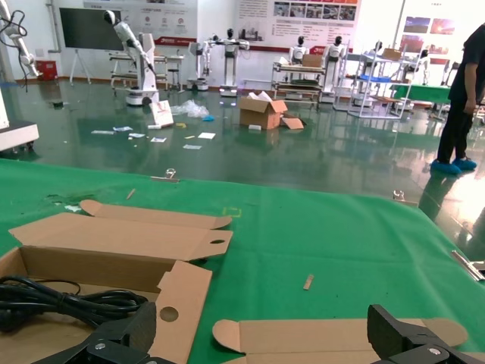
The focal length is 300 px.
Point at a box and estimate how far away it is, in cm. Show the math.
Position in the image: (261, 113)
Opposite edges: (240, 112), (280, 115)
Apparent size = √((280 − 240)² + (115 − 112)²) = 40 px
Real size ≈ 56.6 cm
Depth = focal length × real size / apparent size = 300 × 56.6 / 40 = 424.5 cm
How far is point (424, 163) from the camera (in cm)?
325.5
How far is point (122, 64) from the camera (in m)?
5.511
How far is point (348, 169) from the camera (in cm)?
300.9
